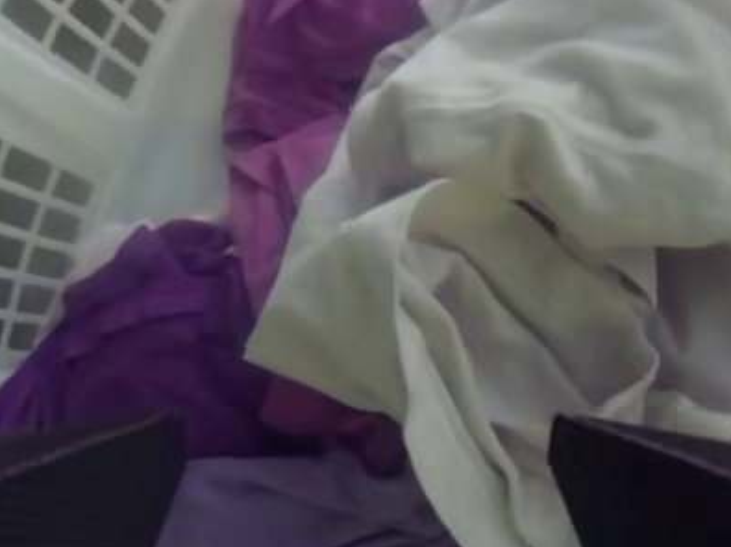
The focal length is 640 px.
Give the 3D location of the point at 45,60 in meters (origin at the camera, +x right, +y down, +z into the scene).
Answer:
(-0.140, -0.093, 0.244)

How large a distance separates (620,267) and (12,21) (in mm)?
241

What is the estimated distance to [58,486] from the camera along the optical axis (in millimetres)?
68

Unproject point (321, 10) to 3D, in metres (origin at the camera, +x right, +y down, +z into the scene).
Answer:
(-0.023, -0.136, 0.309)

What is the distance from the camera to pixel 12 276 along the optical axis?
0.271 m

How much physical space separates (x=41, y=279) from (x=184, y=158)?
0.111 metres

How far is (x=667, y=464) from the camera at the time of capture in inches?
2.88

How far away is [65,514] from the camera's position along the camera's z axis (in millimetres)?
70

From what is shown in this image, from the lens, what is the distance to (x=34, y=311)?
0.292 metres

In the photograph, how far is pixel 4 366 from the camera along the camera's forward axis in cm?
28.0

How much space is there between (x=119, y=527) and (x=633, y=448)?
7.5 centimetres

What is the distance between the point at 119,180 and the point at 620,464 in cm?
29.8

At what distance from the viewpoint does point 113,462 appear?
0.083 meters

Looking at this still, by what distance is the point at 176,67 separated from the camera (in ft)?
1.095

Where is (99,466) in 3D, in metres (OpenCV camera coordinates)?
(-0.036, 0.026, 0.079)

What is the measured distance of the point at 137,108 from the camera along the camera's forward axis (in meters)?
0.316
